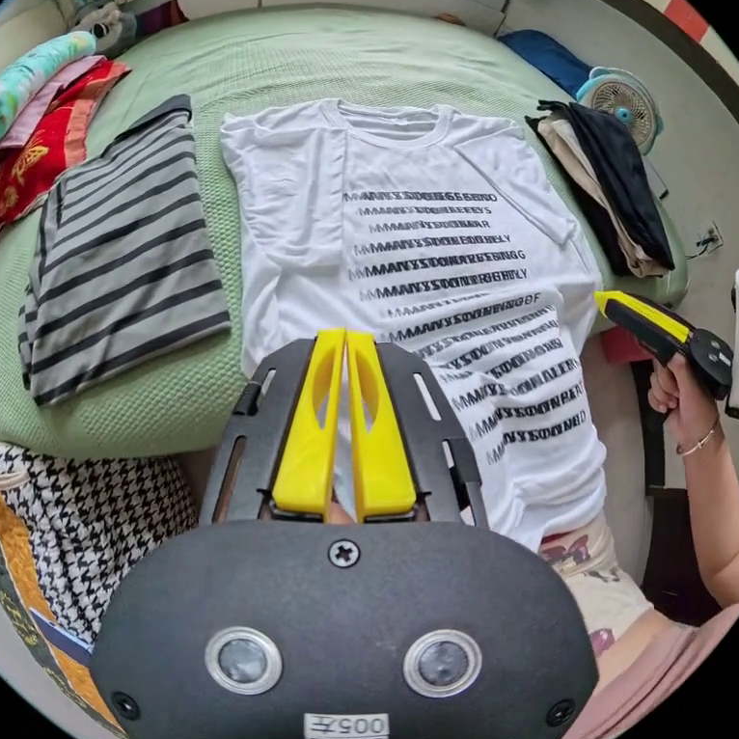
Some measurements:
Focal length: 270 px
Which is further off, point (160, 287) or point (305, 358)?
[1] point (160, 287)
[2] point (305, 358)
1
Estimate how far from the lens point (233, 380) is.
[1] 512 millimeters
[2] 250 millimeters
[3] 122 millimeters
2
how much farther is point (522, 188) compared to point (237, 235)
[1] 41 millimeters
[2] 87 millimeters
2
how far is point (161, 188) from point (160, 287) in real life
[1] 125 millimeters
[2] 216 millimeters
1
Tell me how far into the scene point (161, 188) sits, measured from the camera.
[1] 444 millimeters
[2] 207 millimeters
2
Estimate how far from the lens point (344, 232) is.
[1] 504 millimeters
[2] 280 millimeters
2
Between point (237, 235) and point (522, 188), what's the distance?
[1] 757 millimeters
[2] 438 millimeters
2
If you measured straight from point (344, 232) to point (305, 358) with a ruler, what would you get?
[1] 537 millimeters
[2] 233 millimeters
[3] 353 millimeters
2
